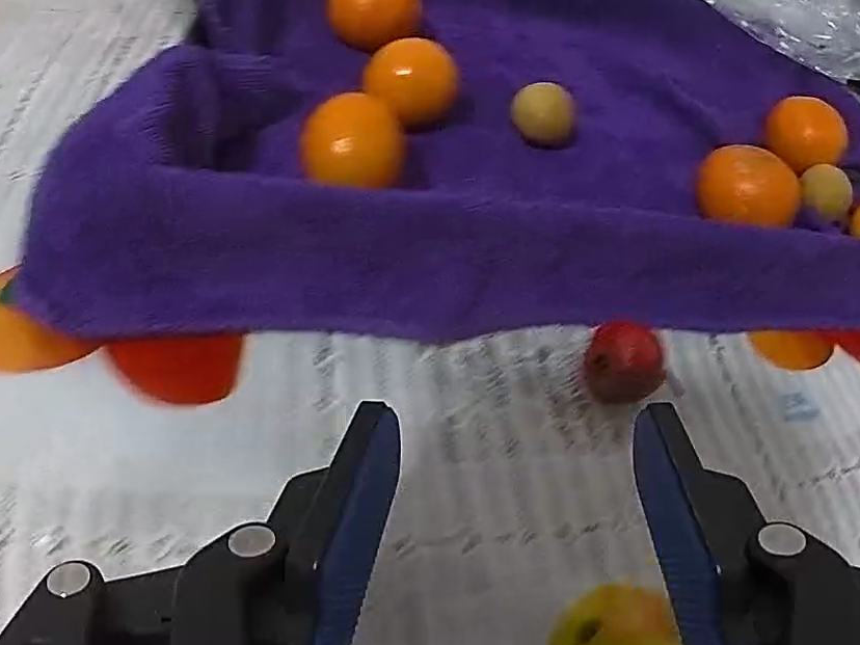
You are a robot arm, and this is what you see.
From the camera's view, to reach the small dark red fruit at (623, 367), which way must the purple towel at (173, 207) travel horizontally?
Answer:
right
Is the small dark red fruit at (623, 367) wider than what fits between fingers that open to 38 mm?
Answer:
no
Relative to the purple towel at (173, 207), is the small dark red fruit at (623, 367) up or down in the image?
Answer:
down
